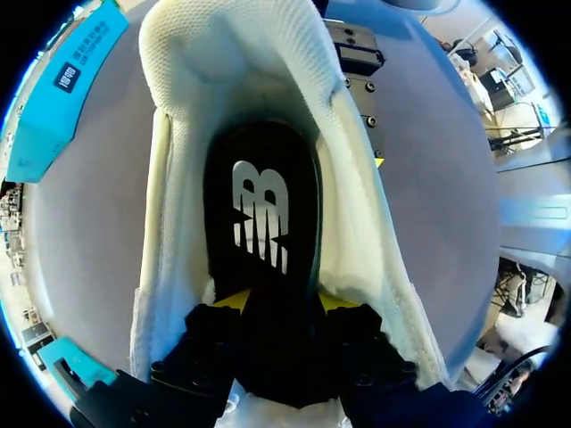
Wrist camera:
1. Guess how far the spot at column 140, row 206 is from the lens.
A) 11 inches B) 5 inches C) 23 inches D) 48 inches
B) 5 inches
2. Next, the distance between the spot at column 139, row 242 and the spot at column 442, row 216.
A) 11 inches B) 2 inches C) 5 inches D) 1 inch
A) 11 inches
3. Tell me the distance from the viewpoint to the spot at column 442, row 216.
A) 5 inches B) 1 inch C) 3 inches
A) 5 inches
